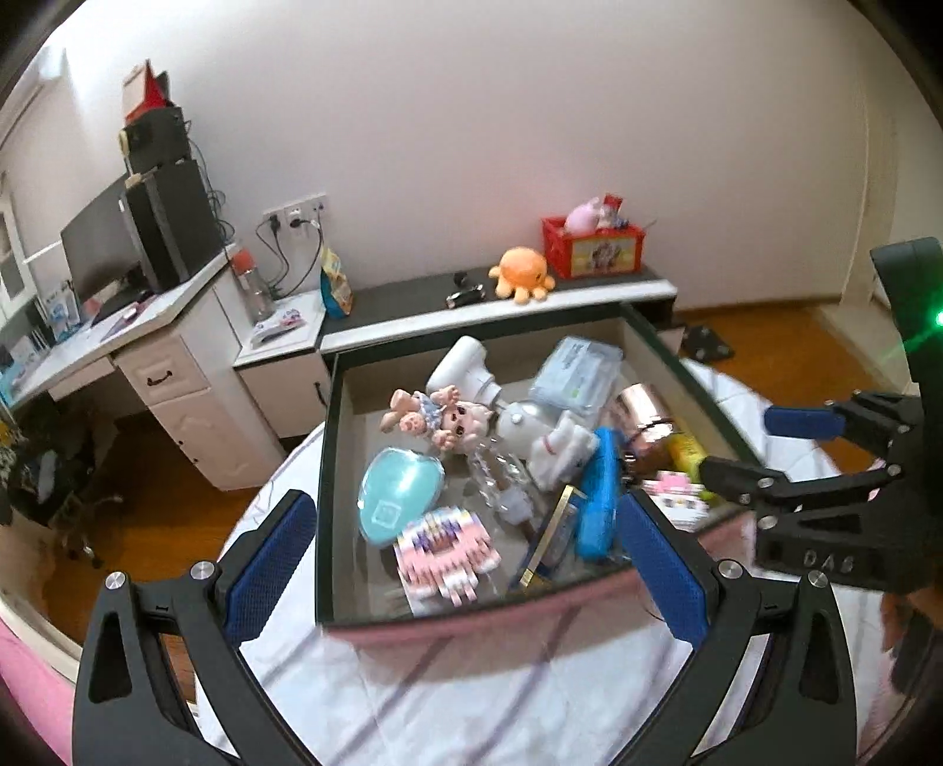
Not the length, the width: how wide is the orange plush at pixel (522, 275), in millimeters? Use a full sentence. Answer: From the image, the width of the orange plush at pixel (522, 275) is estimated at 173 mm.
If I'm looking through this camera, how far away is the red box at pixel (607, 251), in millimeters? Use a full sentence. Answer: The distance from the camera to the red box at pixel (607, 251) is 1097 mm.
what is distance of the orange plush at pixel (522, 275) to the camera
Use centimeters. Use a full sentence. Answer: In camera coordinates, the orange plush at pixel (522, 275) has a depth of 103.7 cm.
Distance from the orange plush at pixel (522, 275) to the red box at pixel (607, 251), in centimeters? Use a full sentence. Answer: The 3D distance between the red box at pixel (607, 251) and the orange plush at pixel (522, 275) comes to 34.0 cm.
